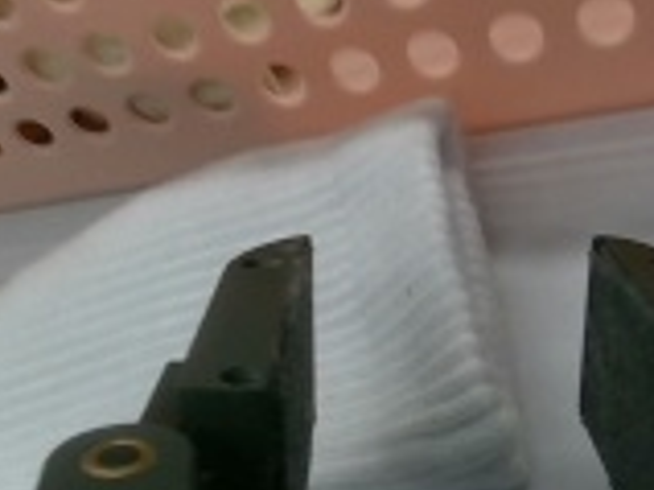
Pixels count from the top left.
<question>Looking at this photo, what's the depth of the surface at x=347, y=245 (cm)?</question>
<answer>Approximately 14.3 centimetres</answer>
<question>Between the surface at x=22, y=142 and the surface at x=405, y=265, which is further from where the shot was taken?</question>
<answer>The surface at x=22, y=142</answer>
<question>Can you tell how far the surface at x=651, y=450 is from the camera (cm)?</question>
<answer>Approximately 8.0 centimetres</answer>
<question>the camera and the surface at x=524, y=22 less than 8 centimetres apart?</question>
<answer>No</answer>
